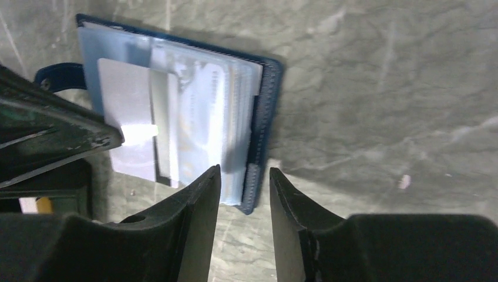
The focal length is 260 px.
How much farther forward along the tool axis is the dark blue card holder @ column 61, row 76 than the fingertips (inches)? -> 3.0 inches
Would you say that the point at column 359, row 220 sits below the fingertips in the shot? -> Yes
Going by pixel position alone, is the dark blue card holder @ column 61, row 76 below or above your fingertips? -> Above
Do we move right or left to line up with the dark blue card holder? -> Left
